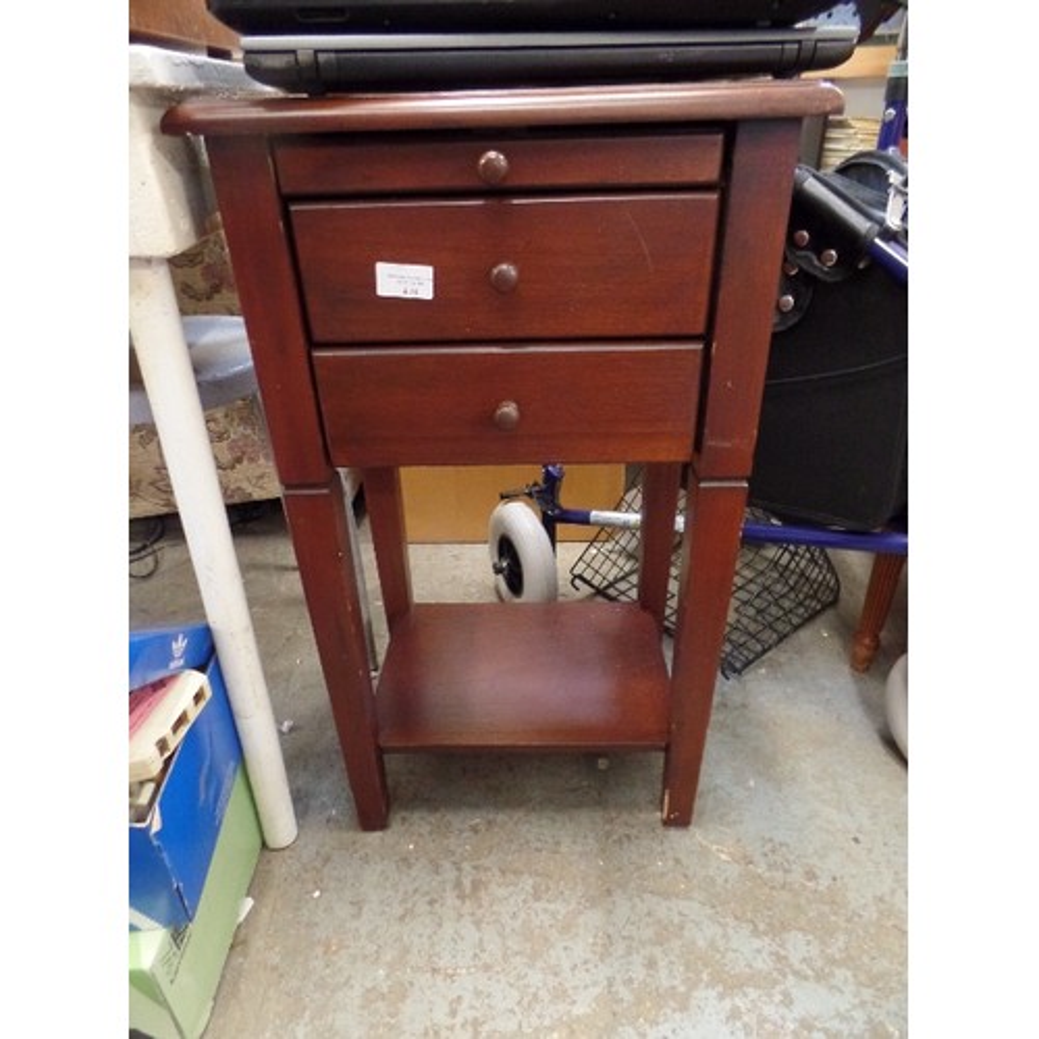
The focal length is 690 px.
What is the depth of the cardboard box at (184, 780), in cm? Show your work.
Edges: (184, 625), (184, 928)
Actual size ≈ 28.8 cm
Apparent size = 928 - 625 = 303 px
Depth = focal length × actual size / apparent size = 690 × 28.8 / 303 = 65.6 cm
